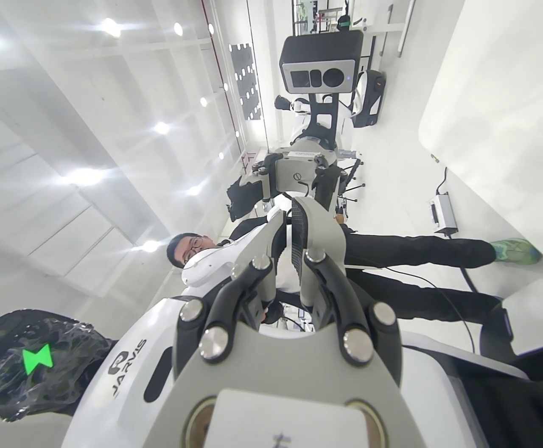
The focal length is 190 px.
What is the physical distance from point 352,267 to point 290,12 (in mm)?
6306

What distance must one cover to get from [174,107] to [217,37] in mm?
2513

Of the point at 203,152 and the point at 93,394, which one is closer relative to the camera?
the point at 93,394

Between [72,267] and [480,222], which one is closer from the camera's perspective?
[480,222]

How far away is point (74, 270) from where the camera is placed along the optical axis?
8.782 feet

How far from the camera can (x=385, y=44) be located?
2329 millimetres

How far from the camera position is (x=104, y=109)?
9.437 feet

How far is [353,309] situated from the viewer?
0.210 ft

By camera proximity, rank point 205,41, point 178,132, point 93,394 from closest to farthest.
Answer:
point 93,394 → point 178,132 → point 205,41

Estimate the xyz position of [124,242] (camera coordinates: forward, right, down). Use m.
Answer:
(3.234, -2.803, 0.557)

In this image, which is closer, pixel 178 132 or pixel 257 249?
pixel 257 249

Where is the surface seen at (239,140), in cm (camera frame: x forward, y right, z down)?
(602.0, -155.8, -221.2)

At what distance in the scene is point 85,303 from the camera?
8.964 ft

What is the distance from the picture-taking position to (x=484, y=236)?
41.05 inches

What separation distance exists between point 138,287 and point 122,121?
283.4 centimetres

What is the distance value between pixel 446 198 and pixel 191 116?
16.220ft

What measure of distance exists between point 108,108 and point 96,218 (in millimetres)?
1709

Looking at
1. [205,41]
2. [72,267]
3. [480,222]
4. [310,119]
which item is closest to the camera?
[310,119]

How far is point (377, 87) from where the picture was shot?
7.559 feet

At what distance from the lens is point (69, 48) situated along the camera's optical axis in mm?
2495

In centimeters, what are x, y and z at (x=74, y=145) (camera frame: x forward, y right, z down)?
(265.9, -299.9, -90.4)

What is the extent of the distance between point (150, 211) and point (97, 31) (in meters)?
2.798

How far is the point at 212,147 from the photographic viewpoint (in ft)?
16.401
